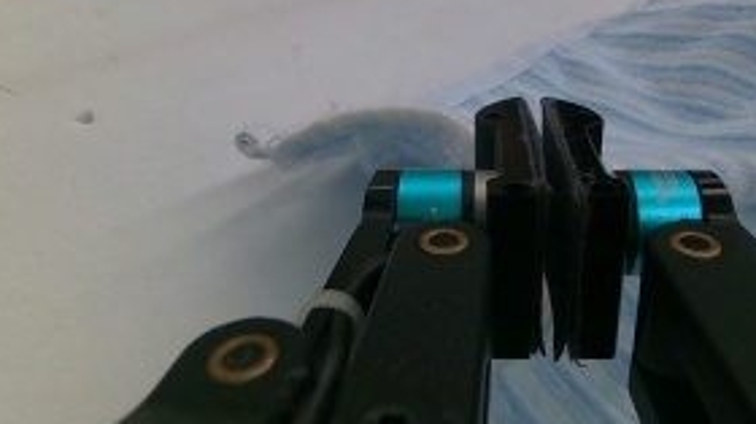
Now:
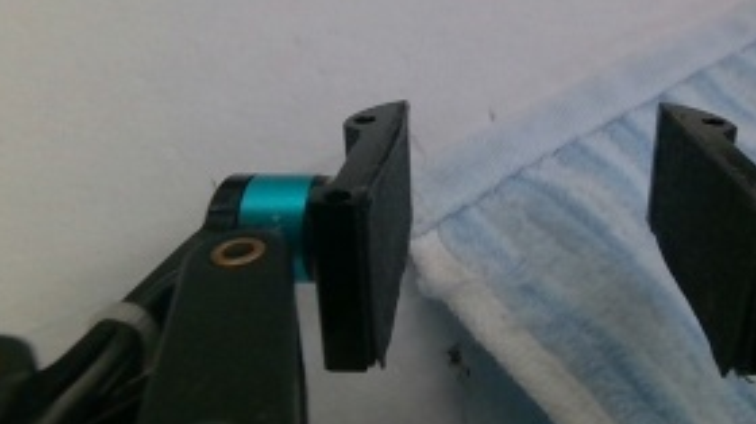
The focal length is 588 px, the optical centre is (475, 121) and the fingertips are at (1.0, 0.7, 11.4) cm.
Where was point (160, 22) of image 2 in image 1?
[163, 218]
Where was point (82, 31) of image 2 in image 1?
[107, 235]
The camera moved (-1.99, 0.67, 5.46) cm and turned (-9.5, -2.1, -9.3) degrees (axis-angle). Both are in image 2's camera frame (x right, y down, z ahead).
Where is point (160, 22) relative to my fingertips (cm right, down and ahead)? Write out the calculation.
Match in image 1: (163, 218)
Lens distortion: small
With the camera's turn undone = (163, 218) rotated by (9.5, 2.1, 9.3) degrees = (189, 71)
Parallax in y = 71 − 22 = 49 px
Pixels from centre = 71 − 121 = -50 px
Depth = (focal length × move down − pixels from centre × move ahead) ÷ parallax = (588 × 0.67 − (-50) × 5.46) ÷ 49 = (393.96 − (-273)) ÷ 49 = 666.96 ÷ 49 = 13.6 cm
Right of the camera = (x − centre x) × depth ÷ focal length = (160 − 475) × 13.6 ÷ 588 = -7.3 cm
Down from the camera = (y − centre y) × depth ÷ focal length = (22 − 121) × 13.6 ÷ 588 = -2.3 cm
Offset = (right, down, depth) − fingertips = (-7.3, -2.3, 13.6) − (1.0, 0.7, 11.4) = (-8.3, -3.0, 2.2) cm
If I closed now, would that point be between the fingertips? no
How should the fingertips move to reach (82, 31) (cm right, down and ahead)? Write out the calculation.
Match in image 1: (107, 235)
Lens distortion: small
With the camera's turn undone = (107, 235) rotated by (9.5, 2.1, 9.3) degrees = (134, 78)
Parallax in x = 134 − 82 = 52 px
Pixels from centre = 134 − 475 = -341 px
Depth = (focal length × move right − pixels from centre × move ahead) ÷ parallax = (588 × (-1.99) − (-341) × 5.46) ÷ 52 = (-1170.12 − (-1861.86)) ÷ 52 = 691.74 ÷ 52 = 13.3 cm
Right of the camera = (x − centre x) × depth ÷ focal length = (82 − 475) × 13.3 ÷ 588 = -8.9 cm
Down from the camera = (y − centre y) × depth ÷ focal length = (31 − 121) × 13.3 ÷ 588 = -2.0 cm
Offset = (right, down, depth) − fingertips = (-8.9, -2.0, 13.3) − (1.0, 0.7, 11.4) = (-9.9, -2.7, 1.9) cm
If I closed now, would that point be between the fingertips? no
